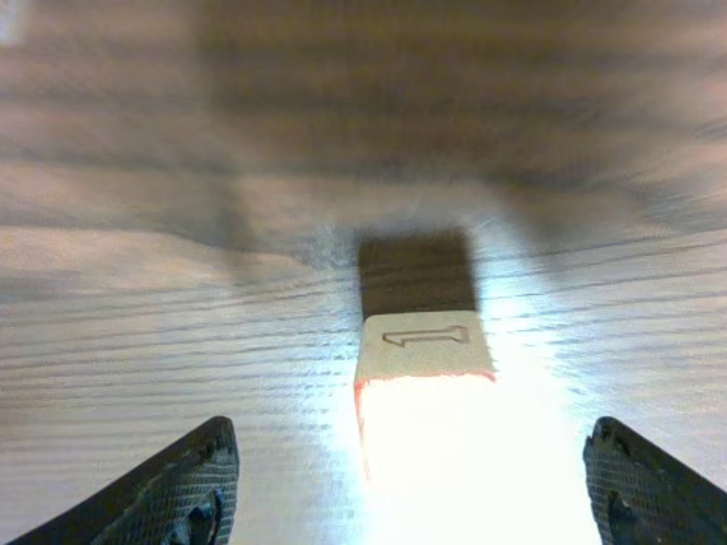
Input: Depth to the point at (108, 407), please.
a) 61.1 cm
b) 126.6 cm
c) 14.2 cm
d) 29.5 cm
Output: c) 14.2 cm
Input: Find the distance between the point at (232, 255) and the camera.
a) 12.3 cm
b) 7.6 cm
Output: a) 12.3 cm
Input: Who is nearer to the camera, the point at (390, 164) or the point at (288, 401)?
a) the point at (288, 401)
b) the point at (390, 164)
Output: b) the point at (390, 164)
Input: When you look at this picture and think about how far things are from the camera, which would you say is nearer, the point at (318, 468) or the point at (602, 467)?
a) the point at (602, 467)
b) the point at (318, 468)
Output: a) the point at (602, 467)
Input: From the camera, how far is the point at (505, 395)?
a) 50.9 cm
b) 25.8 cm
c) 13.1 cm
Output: c) 13.1 cm
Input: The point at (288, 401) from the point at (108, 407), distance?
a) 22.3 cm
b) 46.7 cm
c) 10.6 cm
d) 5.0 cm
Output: d) 5.0 cm
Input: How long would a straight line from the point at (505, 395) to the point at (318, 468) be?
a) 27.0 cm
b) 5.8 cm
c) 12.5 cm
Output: b) 5.8 cm
